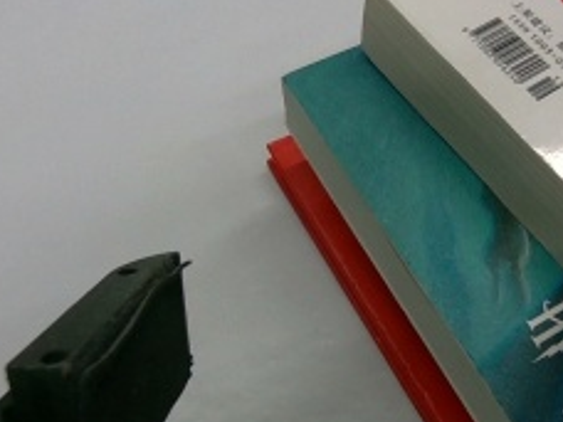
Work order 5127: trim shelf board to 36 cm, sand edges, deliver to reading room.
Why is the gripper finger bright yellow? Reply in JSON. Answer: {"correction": "The gripper finger is not yellow; it is black."}
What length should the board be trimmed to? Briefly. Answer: 36 cm
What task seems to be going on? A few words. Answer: Picking up or stacking books
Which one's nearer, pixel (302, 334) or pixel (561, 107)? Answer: The closer one is pixel (561, 107).
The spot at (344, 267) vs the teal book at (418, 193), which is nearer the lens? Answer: Closer: the teal book
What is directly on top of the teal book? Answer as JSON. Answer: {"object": "white book with a barcode", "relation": "on", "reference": "teal book"}
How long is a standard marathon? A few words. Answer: About 42.2 km
